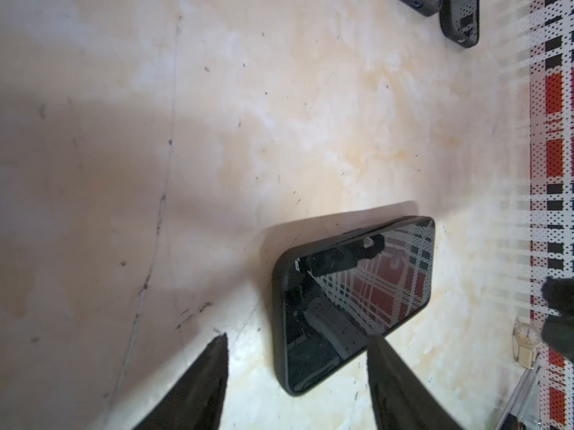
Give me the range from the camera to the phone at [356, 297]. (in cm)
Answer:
14.6
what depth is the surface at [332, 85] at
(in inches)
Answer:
5.7
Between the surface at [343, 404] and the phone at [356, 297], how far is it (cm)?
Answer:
7.1
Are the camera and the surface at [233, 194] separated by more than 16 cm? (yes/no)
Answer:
No.
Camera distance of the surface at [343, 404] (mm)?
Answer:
158
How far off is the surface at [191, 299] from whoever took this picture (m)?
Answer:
0.105
